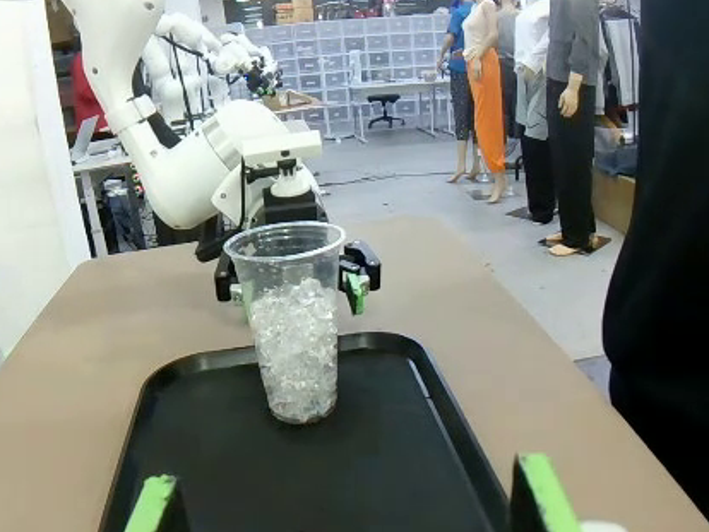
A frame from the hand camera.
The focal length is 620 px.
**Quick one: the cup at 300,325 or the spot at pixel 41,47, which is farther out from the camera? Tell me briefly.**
The spot at pixel 41,47 is farther.

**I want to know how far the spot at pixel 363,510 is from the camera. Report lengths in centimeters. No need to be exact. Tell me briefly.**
Roughly 37 cm.

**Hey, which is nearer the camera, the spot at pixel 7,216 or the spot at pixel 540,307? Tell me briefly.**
Closer: the spot at pixel 7,216

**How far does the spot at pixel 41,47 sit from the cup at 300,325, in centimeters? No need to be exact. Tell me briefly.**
Roughly 173 cm.

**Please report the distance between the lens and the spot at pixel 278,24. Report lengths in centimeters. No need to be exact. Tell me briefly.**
It's roughly 559 cm from the lens.

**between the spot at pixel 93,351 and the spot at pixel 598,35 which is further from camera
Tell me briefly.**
I think the spot at pixel 598,35.

